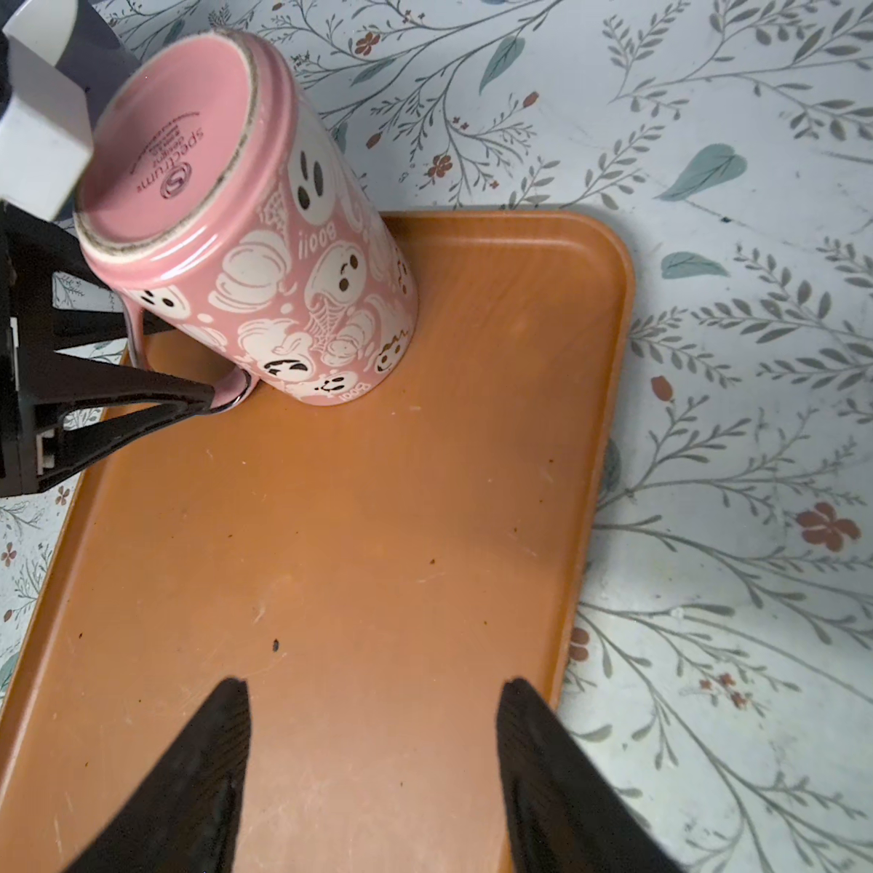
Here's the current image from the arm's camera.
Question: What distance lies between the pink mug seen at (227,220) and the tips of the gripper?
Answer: 11.8 cm.

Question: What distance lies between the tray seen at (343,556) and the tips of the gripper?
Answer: 12.5 cm.

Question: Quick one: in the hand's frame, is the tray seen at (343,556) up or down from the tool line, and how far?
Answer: Down by 6.0 cm.

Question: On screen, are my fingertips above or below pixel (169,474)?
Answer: Below.

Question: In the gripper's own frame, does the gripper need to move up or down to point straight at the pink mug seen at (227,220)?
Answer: Up.

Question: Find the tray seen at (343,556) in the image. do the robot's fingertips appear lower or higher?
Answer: Lower.

